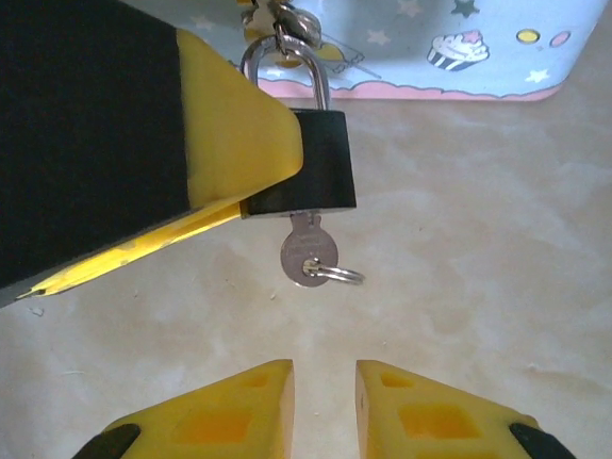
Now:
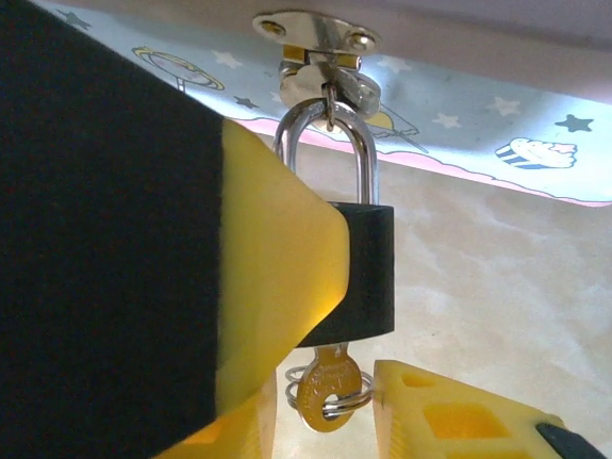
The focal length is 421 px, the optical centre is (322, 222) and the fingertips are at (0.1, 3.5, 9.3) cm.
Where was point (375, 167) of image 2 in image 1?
[326, 85]
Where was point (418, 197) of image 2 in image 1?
[394, 116]
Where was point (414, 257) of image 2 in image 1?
[396, 165]
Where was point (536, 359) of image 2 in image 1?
[520, 237]
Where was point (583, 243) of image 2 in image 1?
[552, 126]
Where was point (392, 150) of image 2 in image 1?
[354, 84]
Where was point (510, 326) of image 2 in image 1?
[492, 211]
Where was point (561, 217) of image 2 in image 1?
[526, 109]
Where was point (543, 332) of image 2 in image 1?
[524, 213]
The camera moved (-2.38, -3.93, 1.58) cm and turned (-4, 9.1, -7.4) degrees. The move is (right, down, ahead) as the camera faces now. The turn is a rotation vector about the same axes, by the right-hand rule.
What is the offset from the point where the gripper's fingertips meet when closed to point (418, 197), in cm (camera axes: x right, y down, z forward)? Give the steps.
In image 1: (394, 116)
Lens distortion: small
Corrected for the turn = (394, 116) rotated by (4, -9.1, 7.4) degrees = (342, 92)
Shift in y = 92 - 197 = -105 px
Pixels from centre = 92 - 222 = -130 px
Depth = (focal length × move down - pixels from centre × move ahead) / shift = (421 × (-3.93) - (-130) × 1.58) / (-105) = (-1654.53 - (-205.4)) / (-105) = -1449.13 / (-105) = 13.8 cm
Right of the camera = (x - centre x) × depth / focal length = (418 - 322) × 13.8 / 421 = 3.1 cm
Down from the camera = (y - centre y) × depth / focal length = (197 - 222) × 13.8 / 421 = -0.8 cm
From the fingertips = (right, down, depth) - fingertips = (3.1, -0.8, 13.8) - (0.1, 3.5, 9.3) = (3.0, -4.3, 4.5) cm
If I closed now, would that point be between the fingertips? no
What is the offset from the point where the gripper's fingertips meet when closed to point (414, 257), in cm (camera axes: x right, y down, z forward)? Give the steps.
In image 1: (396, 165)
Lens distortion: small
Corrected for the turn = (396, 165) rotated by (4, -9.1, 7.4) degrees = (338, 142)
Shift in y = 142 - 257 = -115 px
Pixels from centre = 142 - 222 = -80 px
Depth = (focal length × move down - pixels from centre × move ahead) / shift = (421 × (-3.93) - (-80) × 1.58) / (-115) = (-1654.53 - (-126.4)) / (-115) = -1528.13 / (-115) = 13.3 cm
Right of the camera = (x - centre x) × depth / focal length = (414 - 322) × 13.3 / 421 = 2.9 cm
Down from the camera = (y - centre y) × depth / focal length = (257 - 222) × 13.3 / 421 = 1.1 cm
From the fingertips = (right, down, depth) - fingertips = (2.9, 1.1, 13.3) - (0.1, 3.5, 9.3) = (2.8, -2.4, 4.0) cm
If I closed now, would that point be between the fingertips? no
